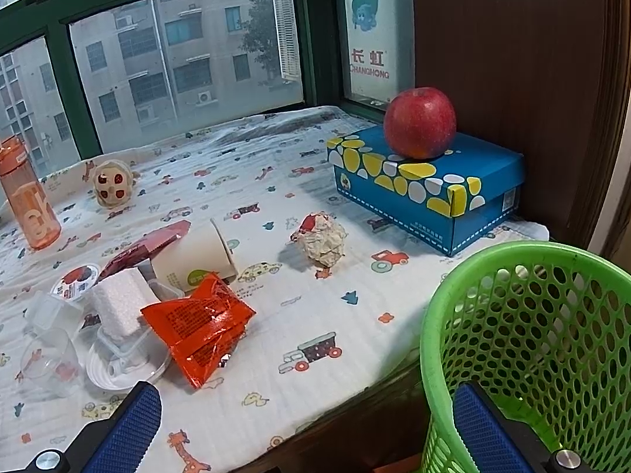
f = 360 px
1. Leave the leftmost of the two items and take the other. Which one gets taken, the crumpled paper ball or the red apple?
The red apple
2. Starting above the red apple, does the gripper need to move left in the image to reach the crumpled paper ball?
Yes
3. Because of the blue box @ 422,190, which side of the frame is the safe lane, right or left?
Left
